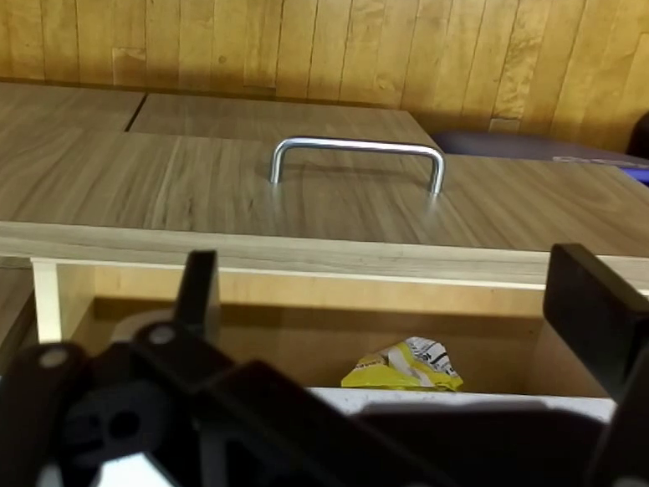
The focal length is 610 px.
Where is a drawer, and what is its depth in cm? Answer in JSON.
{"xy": [175, 115], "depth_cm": 90.7}
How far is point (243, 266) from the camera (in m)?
0.33
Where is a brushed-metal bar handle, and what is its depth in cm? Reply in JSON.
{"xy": [298, 141], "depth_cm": 39.7}
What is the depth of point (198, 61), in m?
1.10
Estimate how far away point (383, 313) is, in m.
0.46
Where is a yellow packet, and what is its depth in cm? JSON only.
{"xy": [409, 366], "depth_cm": 44.9}
